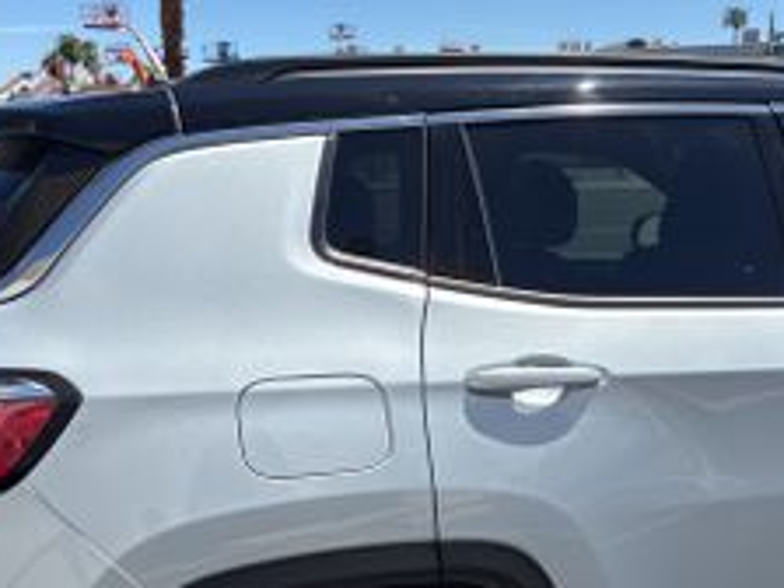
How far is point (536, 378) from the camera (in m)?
1.662
